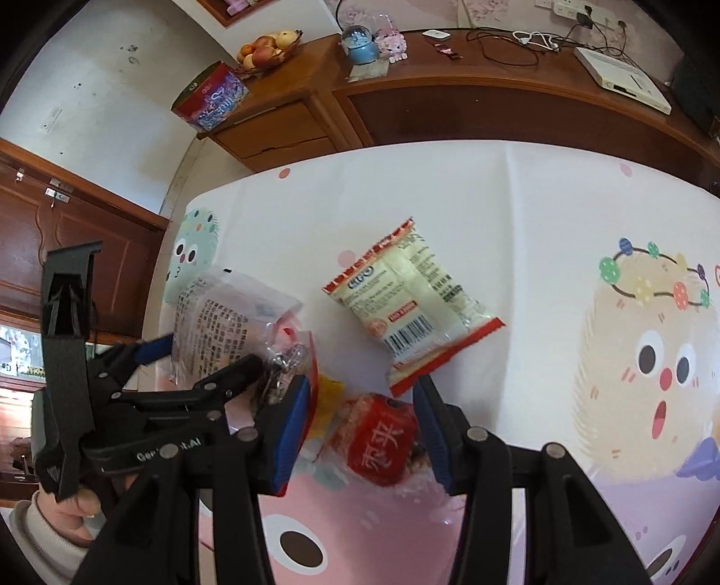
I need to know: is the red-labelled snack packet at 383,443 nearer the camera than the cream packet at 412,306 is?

yes

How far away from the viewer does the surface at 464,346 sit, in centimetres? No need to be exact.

13 centimetres

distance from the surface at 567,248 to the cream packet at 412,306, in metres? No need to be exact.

0.10 metres

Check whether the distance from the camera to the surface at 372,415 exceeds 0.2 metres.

no

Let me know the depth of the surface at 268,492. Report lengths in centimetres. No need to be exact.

6 centimetres

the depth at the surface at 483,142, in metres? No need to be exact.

0.16 metres

